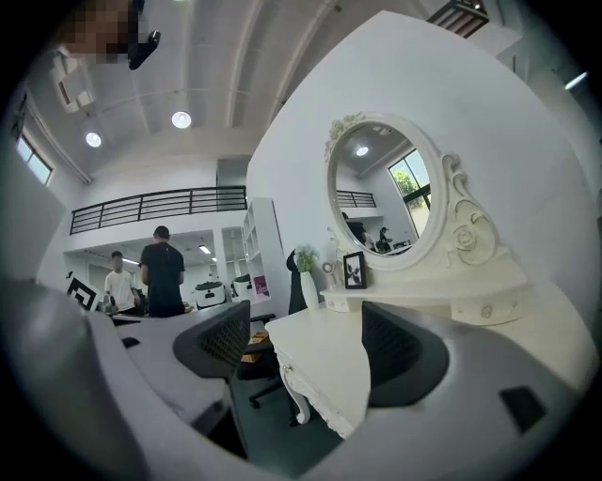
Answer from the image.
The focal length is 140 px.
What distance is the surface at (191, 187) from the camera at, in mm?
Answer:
Roughly 3513 mm
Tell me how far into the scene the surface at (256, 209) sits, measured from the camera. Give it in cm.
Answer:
Roughly 158.7 cm
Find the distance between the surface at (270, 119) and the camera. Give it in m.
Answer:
Roughly 4.188 m
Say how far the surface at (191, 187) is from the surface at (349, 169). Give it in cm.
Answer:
Roughly 472.3 cm
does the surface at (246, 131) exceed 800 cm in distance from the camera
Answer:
Nope
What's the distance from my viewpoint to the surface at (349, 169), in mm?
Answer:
Roughly 631 mm
